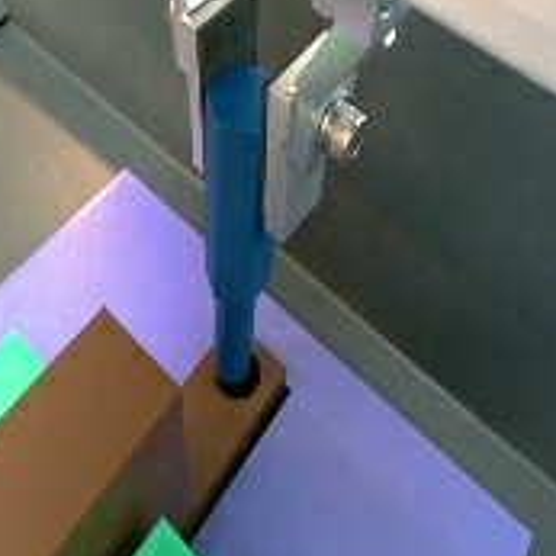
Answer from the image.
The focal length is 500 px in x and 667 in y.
The distance from the camera to pixel (20, 200) is 0.32 metres.
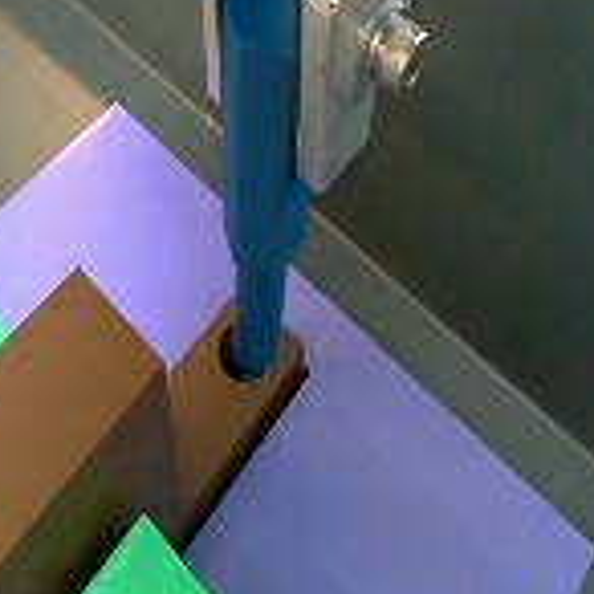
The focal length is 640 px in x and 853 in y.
The distance from the camera to pixel (238, 335) is 0.20 metres.
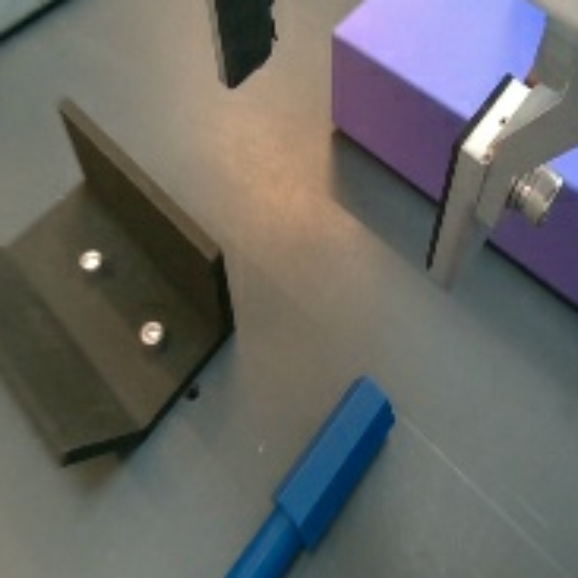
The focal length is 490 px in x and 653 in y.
The distance from the camera to pixel (11, 33) is 0.37 metres.
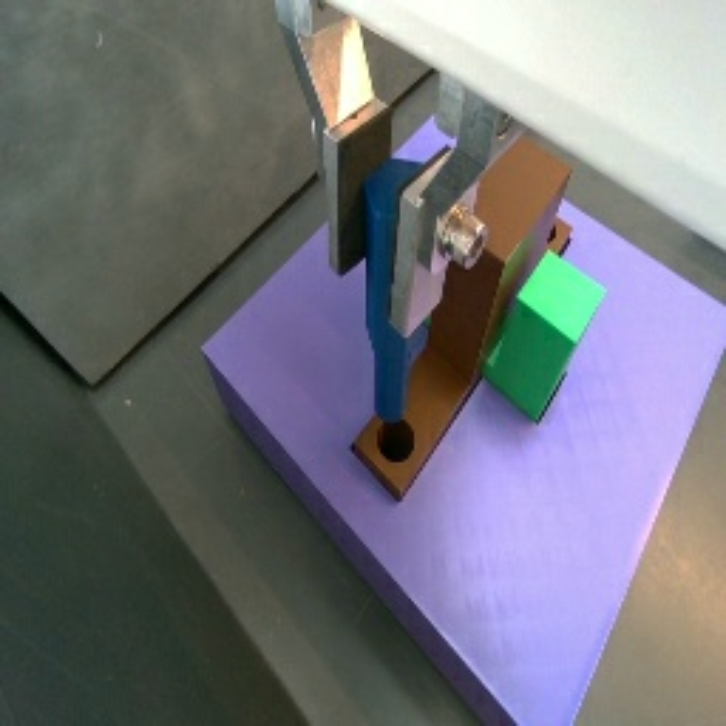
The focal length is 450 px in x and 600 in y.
The distance from the camera to pixel (355, 202) is 0.15 metres.
